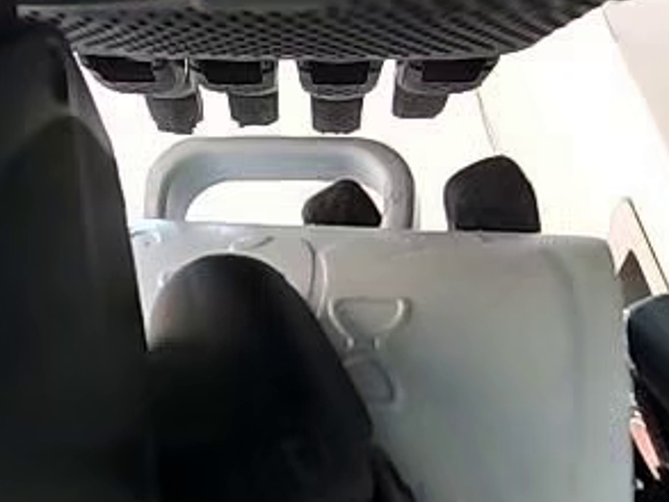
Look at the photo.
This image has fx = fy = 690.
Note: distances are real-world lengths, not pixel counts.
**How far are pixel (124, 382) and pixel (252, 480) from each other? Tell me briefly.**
The straight-line distance between pixel (124, 382) and pixel (252, 480) is 0.6 in.

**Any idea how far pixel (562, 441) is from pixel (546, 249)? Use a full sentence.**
Taking depth into account, pixel (562, 441) and pixel (546, 249) are 1.0 in apart.

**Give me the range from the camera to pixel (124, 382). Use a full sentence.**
Relative to the camera, pixel (124, 382) sits at a depth of 2.4 in.

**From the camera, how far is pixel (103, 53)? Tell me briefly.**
The distance from the camera to pixel (103, 53) is 3.5 in.

